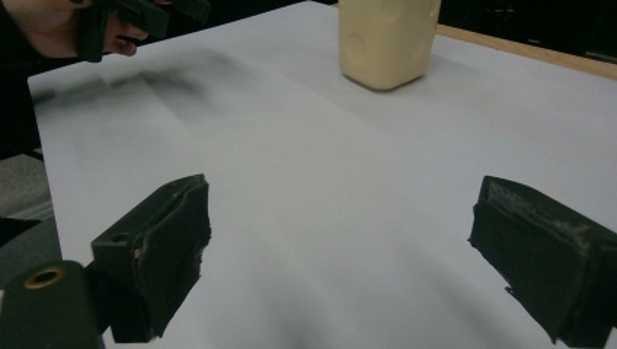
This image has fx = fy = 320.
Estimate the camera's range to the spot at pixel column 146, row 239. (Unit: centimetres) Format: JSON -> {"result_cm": 6.6}
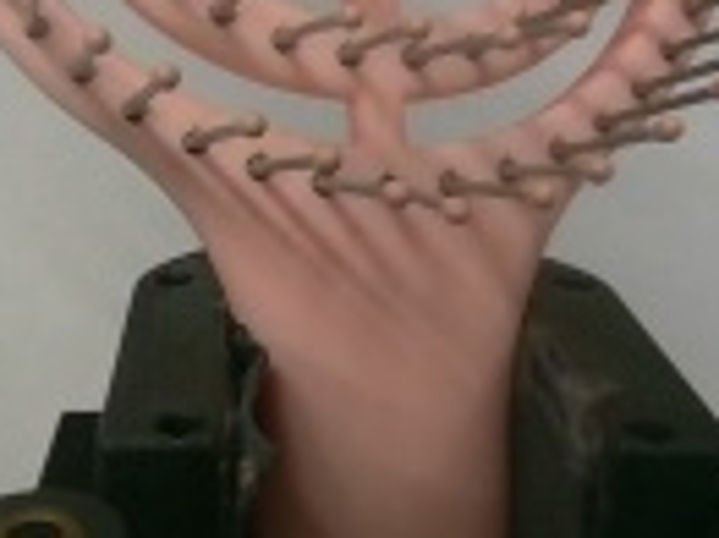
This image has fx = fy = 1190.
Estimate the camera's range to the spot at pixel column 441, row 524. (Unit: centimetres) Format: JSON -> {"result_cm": 8.4}
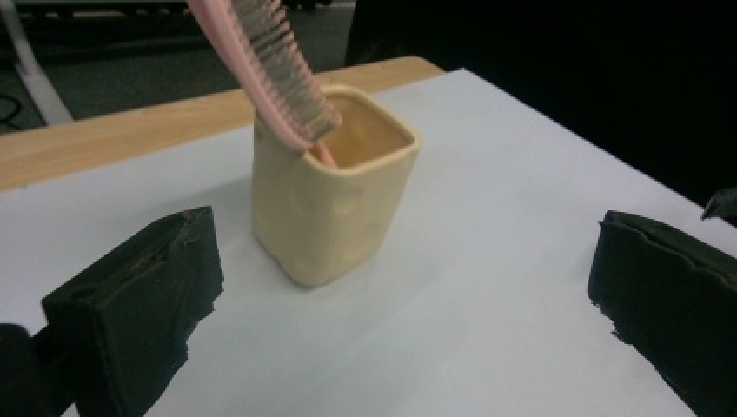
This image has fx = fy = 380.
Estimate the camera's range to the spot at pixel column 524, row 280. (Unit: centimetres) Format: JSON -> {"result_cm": 32.3}
